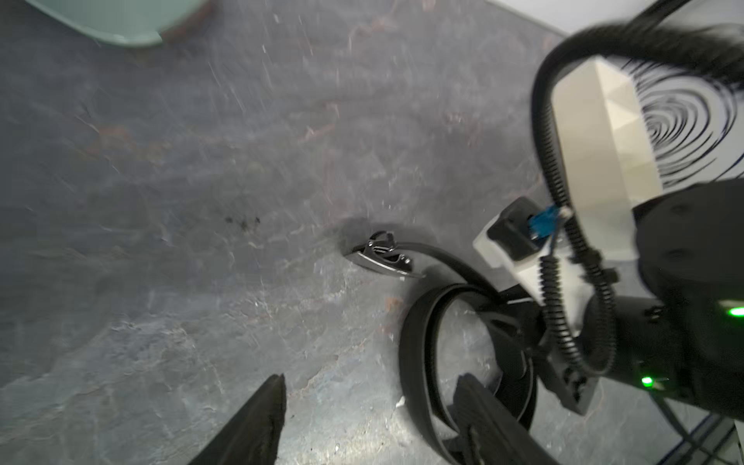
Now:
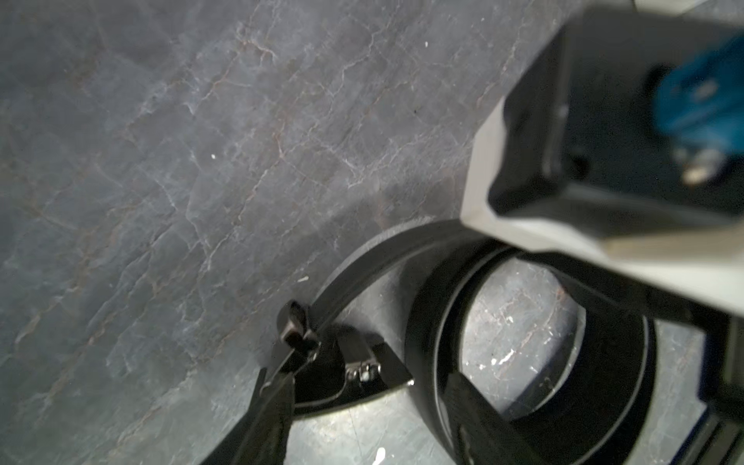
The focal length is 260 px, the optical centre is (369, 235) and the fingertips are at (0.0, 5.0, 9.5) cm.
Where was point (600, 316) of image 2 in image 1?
[510, 376]
